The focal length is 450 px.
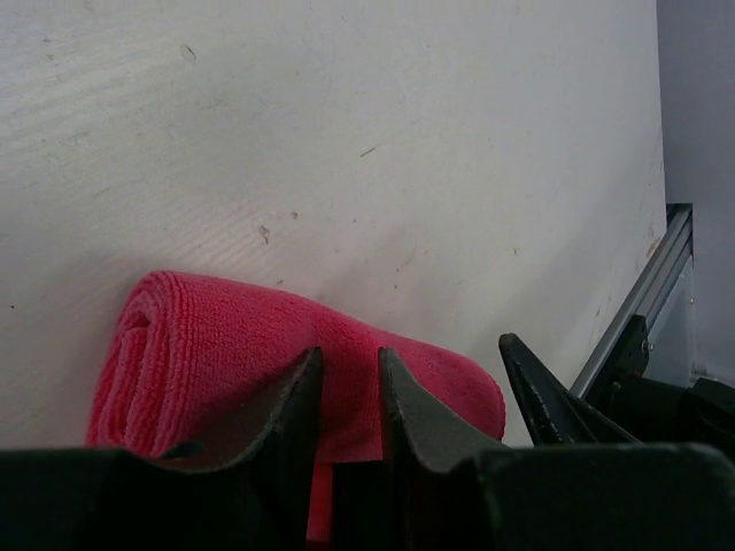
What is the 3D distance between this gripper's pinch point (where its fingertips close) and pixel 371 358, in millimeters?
15

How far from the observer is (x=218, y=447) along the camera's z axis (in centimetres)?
7.3

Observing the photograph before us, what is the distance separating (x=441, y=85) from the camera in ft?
0.749

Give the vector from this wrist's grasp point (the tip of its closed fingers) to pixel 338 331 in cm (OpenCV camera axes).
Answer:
(-0.4, -0.7, 0.3)

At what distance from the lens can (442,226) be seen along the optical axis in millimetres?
243

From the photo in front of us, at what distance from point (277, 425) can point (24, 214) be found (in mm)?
96

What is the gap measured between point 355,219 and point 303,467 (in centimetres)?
11.7

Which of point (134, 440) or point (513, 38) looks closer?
point (134, 440)

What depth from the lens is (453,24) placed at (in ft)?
0.751

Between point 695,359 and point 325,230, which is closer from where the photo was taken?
point 325,230

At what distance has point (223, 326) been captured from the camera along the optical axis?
126mm

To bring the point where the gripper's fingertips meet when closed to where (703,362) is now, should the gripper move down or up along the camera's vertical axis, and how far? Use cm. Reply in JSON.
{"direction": "down", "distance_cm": 10.4}

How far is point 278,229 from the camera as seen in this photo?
6.87 inches

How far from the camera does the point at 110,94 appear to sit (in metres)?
0.131

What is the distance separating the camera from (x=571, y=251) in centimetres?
35.7

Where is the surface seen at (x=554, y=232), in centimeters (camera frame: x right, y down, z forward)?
(13.3, -3.5, 33.2)

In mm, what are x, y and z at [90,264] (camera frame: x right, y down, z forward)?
(-85, -4, 132)

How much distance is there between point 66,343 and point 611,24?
42.4 cm

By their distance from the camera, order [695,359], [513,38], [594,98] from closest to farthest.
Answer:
[513,38] → [594,98] → [695,359]

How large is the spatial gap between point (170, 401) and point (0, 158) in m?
0.077

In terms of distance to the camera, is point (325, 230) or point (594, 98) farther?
point (594, 98)

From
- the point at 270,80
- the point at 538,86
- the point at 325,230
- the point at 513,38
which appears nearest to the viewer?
the point at 270,80

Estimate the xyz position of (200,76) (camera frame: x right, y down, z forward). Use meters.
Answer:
(-0.058, -0.067, 0.147)

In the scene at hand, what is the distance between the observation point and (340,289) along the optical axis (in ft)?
0.655

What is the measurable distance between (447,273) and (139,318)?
6.42 inches

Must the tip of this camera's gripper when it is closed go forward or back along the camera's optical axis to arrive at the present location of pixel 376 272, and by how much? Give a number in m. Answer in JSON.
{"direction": "forward", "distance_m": 0.065}

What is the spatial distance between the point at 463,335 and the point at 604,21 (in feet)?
0.914
